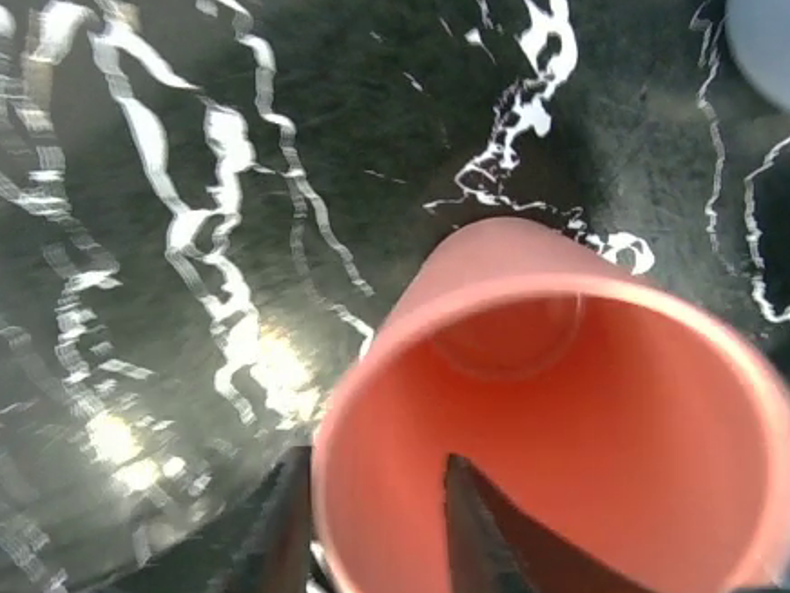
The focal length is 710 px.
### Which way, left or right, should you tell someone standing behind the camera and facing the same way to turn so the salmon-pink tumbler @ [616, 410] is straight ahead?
right

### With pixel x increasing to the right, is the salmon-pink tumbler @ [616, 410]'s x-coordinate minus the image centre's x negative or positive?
positive

